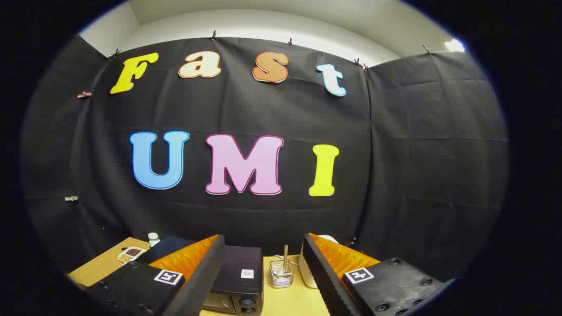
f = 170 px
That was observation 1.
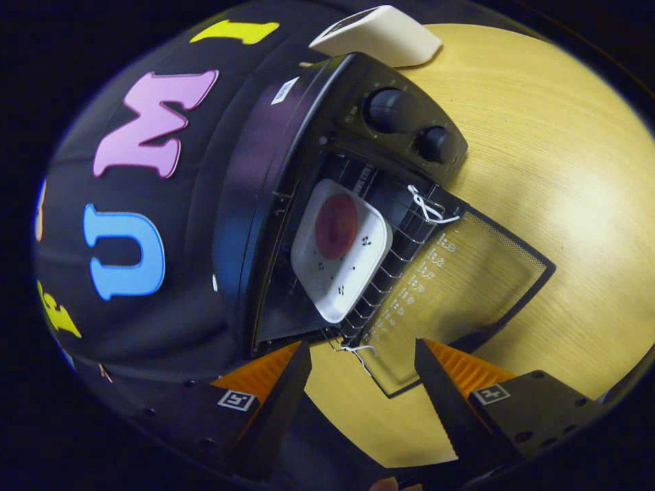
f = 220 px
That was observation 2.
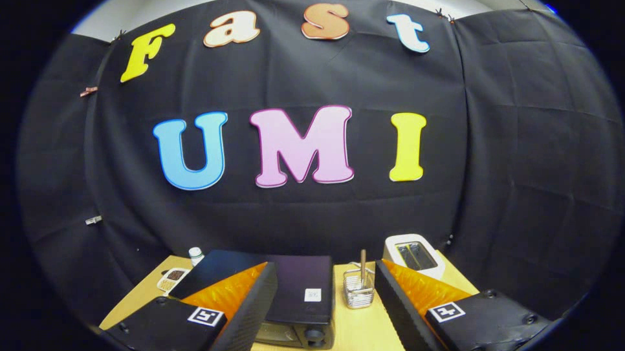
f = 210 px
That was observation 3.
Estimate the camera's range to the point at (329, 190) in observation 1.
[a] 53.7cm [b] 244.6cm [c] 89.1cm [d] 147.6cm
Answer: [c]
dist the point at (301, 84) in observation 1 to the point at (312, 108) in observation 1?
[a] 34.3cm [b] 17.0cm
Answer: [b]
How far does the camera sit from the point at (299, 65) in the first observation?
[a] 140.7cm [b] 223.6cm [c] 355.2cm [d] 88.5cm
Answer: [d]
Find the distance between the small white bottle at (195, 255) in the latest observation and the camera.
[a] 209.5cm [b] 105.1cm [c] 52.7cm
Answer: [c]
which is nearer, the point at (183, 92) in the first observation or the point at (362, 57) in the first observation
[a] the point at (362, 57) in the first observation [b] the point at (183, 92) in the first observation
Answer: [b]
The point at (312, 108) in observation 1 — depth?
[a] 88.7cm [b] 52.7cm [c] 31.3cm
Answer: [a]
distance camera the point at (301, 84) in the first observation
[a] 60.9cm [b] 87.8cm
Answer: [b]
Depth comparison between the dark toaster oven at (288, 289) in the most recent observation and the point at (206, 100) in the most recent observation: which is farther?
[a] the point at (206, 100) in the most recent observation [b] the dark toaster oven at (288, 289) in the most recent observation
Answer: [a]
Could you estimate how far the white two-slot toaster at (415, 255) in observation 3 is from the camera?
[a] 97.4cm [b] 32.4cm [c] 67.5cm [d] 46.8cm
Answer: [d]
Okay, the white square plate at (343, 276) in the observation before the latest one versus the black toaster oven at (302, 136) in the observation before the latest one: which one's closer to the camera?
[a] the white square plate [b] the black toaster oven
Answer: [b]
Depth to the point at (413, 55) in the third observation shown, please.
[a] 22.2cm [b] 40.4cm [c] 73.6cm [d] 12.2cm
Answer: [c]
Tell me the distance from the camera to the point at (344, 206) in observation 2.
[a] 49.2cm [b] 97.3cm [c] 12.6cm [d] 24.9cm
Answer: [d]
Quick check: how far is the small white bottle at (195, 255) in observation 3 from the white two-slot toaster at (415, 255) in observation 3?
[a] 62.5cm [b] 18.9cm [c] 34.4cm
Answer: [a]
